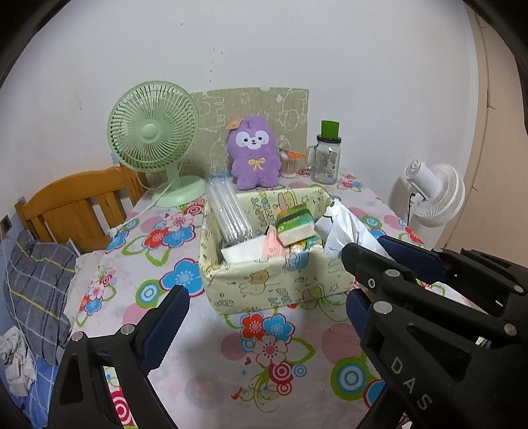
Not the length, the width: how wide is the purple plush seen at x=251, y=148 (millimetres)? I'd say 123 mm.
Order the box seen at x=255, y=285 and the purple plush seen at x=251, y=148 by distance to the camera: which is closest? The box is closest.
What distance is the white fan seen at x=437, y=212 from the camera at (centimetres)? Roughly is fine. Approximately 56 cm.
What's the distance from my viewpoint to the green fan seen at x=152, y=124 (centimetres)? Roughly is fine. Close to 32 cm.
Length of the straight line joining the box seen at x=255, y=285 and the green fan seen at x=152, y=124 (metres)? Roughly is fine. That's roughly 0.37 m.
